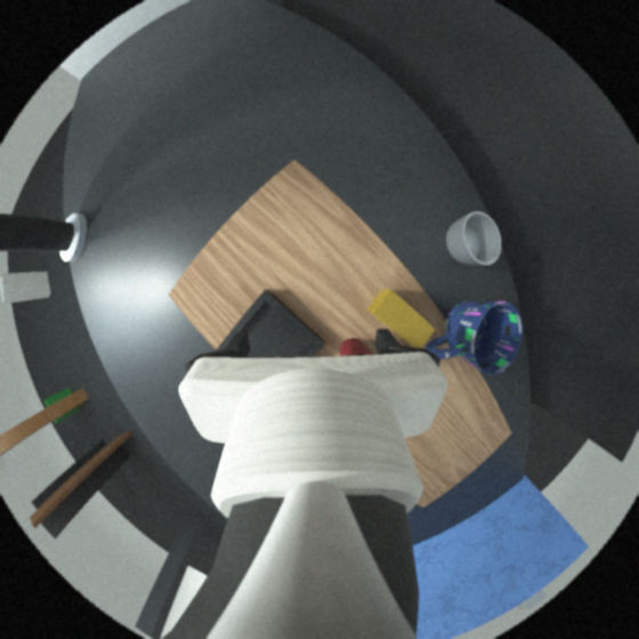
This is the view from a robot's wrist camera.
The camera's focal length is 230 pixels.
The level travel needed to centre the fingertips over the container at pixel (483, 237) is 21.4 centimetres.
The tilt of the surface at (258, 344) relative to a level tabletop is 0 deg.
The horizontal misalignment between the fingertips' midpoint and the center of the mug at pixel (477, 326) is 19.6 centimetres.
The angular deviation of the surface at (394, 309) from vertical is 90 deg.
